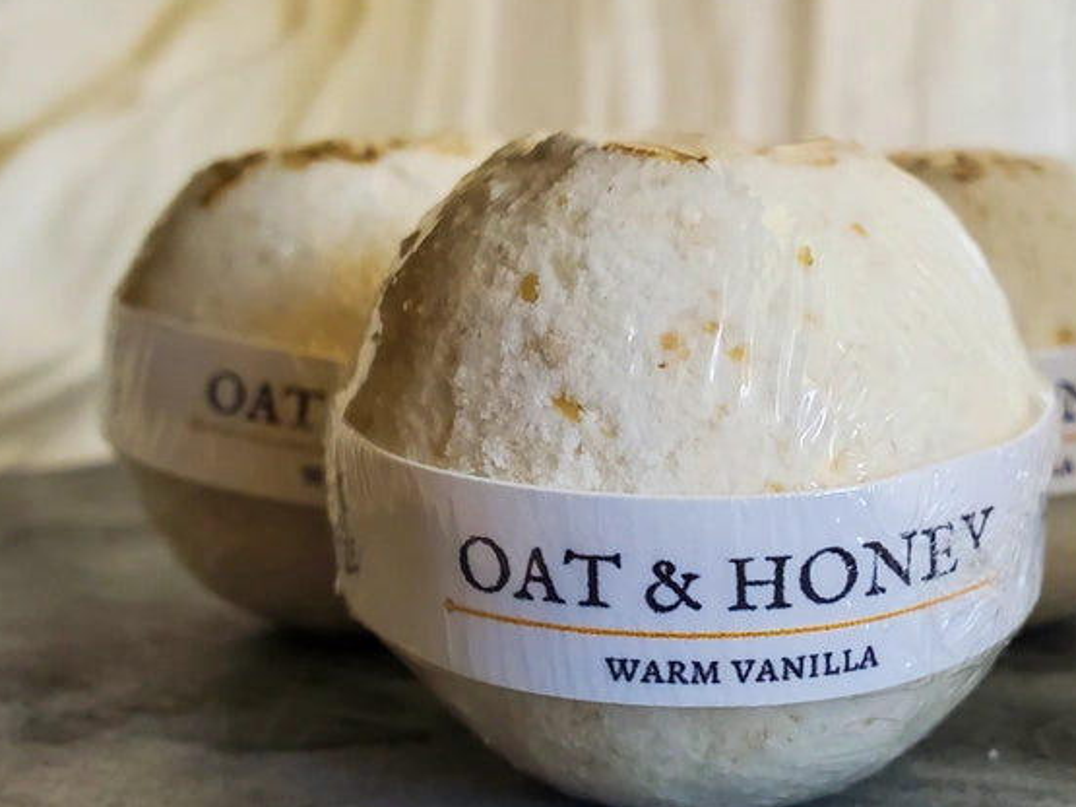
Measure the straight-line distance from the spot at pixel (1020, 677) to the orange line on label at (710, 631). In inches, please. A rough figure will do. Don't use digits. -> three inches
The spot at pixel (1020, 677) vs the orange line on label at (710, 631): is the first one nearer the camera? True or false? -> false
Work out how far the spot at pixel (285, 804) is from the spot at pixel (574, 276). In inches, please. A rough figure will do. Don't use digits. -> three inches
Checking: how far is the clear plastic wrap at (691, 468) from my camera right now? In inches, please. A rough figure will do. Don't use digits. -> nine inches
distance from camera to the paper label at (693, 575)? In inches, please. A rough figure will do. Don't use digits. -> nine inches
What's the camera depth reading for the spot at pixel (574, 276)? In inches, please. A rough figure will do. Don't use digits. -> nine inches
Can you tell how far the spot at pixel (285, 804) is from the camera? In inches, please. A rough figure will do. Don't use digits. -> ten inches
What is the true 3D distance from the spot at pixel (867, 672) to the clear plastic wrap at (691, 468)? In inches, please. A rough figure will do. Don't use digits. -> one inch
